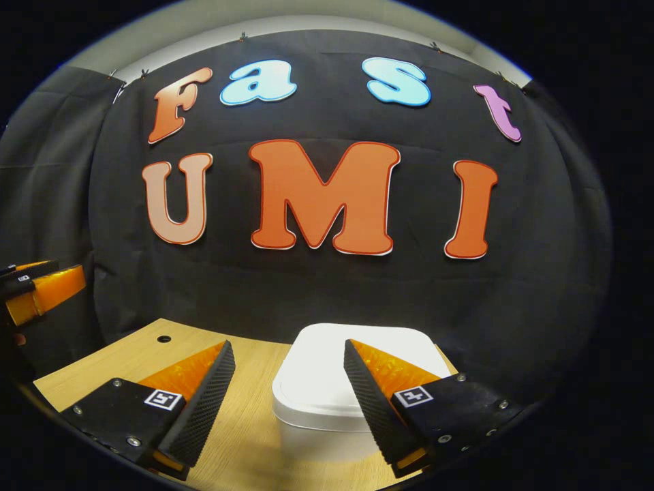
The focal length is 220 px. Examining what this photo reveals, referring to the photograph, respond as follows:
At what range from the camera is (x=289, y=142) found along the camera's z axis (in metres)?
0.462

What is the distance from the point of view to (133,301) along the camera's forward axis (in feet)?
1.824

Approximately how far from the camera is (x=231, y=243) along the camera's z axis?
525 millimetres

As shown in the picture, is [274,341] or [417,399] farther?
[274,341]

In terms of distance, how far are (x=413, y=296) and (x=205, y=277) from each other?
564mm

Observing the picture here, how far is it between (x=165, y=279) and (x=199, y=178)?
38.8cm

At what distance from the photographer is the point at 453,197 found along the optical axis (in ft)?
1.549

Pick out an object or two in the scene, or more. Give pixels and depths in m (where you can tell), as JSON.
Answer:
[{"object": "wooden desk", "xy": [133, 361], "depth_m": 0.348}, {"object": "white garbage bin", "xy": [323, 395]}]

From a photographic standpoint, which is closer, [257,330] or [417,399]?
[417,399]

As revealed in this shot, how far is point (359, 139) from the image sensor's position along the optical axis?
45.4 cm

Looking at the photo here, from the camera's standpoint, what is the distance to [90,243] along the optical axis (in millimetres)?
434

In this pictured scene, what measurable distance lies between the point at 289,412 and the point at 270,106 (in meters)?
0.648

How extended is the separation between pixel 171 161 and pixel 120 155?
0.255m

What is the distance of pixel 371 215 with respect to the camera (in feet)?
1.602

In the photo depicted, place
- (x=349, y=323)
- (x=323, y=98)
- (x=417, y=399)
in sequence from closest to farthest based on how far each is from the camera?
(x=417, y=399) < (x=323, y=98) < (x=349, y=323)

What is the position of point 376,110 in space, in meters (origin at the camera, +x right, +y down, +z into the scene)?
(0.137, -0.360, 0.436)

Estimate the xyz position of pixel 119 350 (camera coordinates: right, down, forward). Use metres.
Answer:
(-0.590, 0.344, 0.366)

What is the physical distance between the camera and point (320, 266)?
0.522 meters
